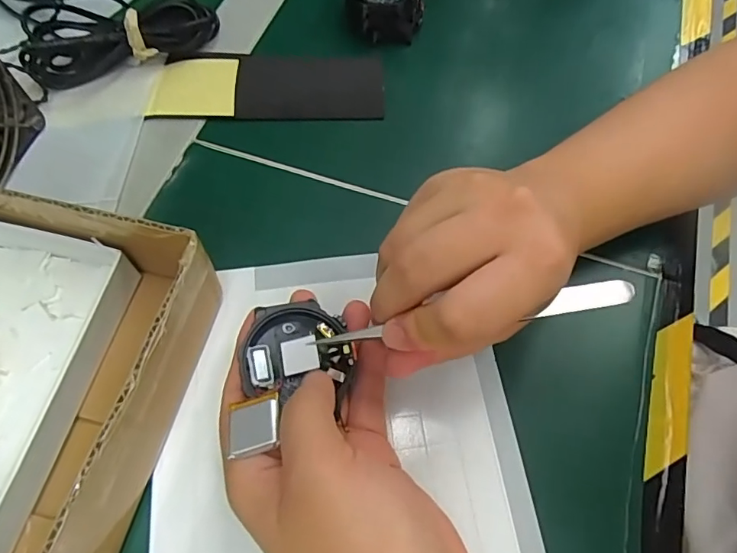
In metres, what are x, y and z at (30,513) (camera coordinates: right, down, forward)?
(-0.143, 0.100, 0.212)

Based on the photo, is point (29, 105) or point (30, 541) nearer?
point (30, 541)

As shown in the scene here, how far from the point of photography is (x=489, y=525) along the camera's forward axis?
222mm

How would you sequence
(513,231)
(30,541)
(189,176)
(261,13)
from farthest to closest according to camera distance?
(261,13) → (189,176) → (30,541) → (513,231)

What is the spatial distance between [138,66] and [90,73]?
0.032m

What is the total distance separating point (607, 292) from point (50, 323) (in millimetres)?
247

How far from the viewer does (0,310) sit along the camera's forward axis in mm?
239

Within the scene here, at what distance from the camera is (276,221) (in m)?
0.296

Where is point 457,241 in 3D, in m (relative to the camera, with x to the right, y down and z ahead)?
(0.032, -0.013, 0.182)

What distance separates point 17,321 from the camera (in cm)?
23.7

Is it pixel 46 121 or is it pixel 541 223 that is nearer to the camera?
pixel 541 223

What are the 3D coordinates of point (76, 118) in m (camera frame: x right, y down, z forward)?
(-0.188, -0.102, 0.324)

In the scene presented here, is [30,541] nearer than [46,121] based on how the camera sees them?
Yes

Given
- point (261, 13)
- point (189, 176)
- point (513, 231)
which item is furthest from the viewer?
point (261, 13)

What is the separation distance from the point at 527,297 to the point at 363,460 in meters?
0.079

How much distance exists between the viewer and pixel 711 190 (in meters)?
0.265

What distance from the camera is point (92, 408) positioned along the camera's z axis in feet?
0.765

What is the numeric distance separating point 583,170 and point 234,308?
0.610 ft

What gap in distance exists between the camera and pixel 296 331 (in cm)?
22.7

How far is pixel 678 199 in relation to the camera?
10.26 inches

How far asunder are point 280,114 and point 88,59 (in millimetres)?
140

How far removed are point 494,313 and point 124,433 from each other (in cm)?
14.5

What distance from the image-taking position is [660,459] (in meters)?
0.235
